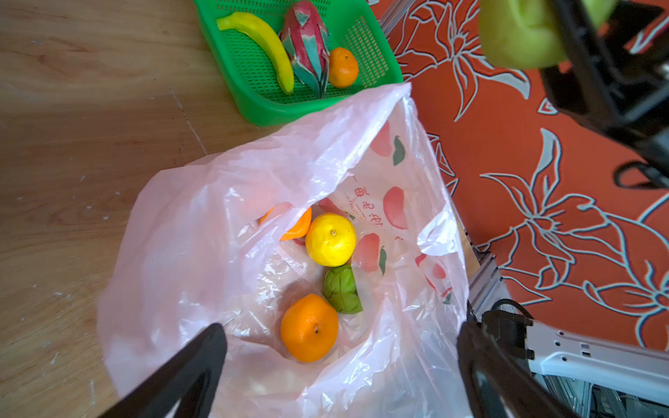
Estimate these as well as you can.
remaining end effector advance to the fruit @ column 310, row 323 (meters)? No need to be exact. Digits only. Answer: 0.14
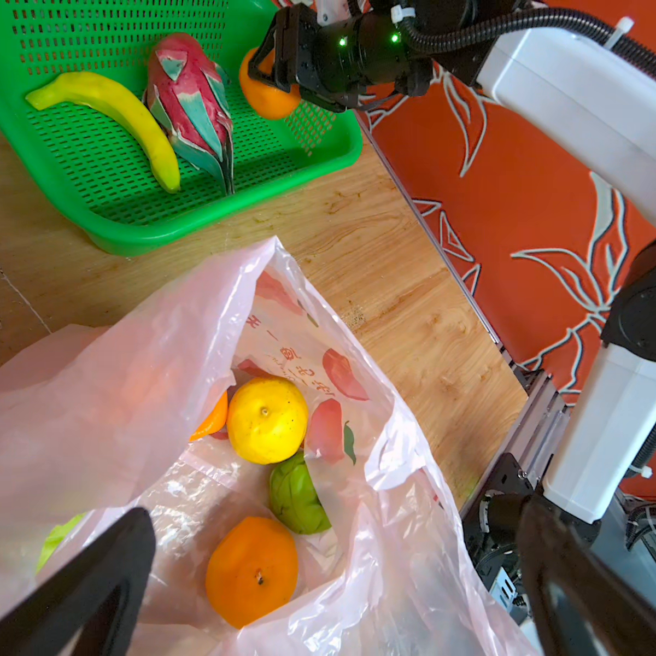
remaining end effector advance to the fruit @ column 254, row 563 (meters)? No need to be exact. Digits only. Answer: 0.12
